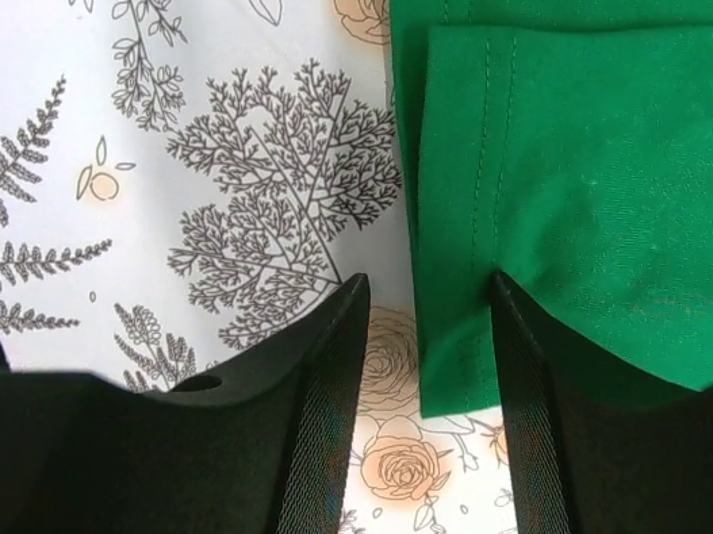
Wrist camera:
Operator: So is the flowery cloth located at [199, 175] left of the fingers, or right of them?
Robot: Left
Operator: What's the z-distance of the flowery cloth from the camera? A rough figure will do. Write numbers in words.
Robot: Fourteen centimetres
